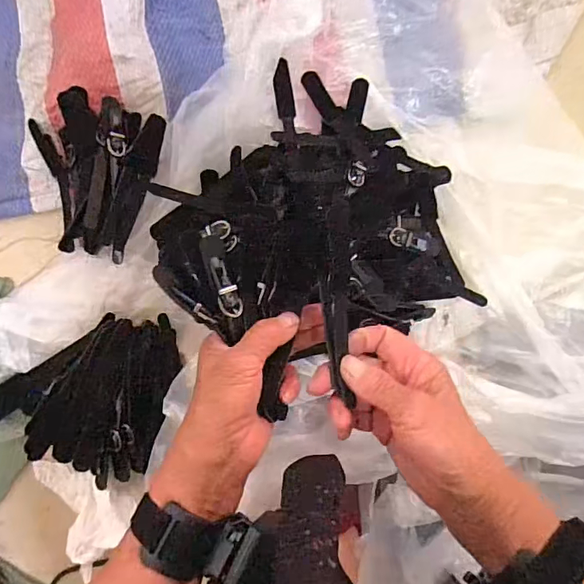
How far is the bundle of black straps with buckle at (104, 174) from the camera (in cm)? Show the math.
Edges: (114, 97), (114, 262)
Real size: about 15.6 cm
Size in the image = 262 - 97 = 165 px
Focal length: about 460 px
Distance = focal length * real size / size in the image = 460 * 15.6 / 165 = 43.5 cm
